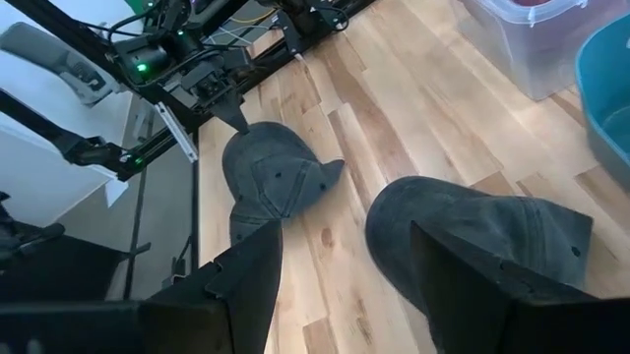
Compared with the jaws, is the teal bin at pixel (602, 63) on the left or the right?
right

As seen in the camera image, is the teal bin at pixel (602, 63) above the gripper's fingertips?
yes

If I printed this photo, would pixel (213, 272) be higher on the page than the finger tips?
no

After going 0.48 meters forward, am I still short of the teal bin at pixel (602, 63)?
no

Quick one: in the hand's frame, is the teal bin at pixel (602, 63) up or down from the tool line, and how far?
up: 0.052 meters

